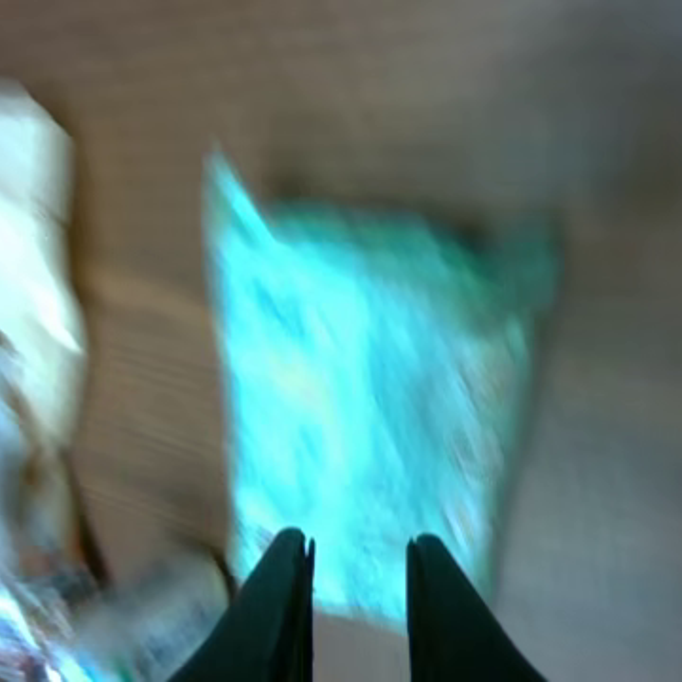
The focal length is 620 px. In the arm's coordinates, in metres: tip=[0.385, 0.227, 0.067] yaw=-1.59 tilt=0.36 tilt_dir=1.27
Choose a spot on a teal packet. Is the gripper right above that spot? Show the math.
Teal packet: pixel (379, 315)
Going straight down, the gripper lands at: (466, 402)
Gap right in the image ≈ -0.021 m
Gap up in the image ≈ 0.022 m
Image right, in the arm's axes = (cos(yaw), sin(yaw)) = (cos(-1.59), sin(-1.59)) = (-0.019, -1.000)
Image up, in the arm's axes = (-sin(yaw), cos(yaw)) = (1.000, -0.019)
Move = gap right · image right + gap up · image up = -0.021 · (-0.019, -1.000) + 0.022 · (1.000, -0.019) = (0.022, 0.021) m
Goal = tip + move = (0.385, 0.227) + (0.022, 0.021) = (0.407, 0.248) m
Length of the move = √(0.022² + 0.021²) = 0.030 m
Lined up (within 0.02 m)? 0.030 ≥ 0.02, so no
